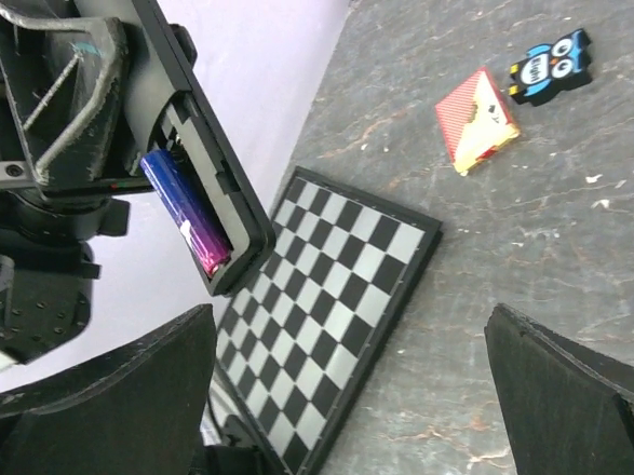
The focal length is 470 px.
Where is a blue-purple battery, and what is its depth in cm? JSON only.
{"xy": [184, 211], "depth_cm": 14.3}
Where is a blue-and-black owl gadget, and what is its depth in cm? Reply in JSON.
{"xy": [549, 67], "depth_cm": 41.1}
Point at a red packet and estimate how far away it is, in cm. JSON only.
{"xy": [476, 119], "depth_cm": 45.1}
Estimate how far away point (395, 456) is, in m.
0.417
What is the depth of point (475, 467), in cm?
36.0
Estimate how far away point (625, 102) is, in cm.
36.8
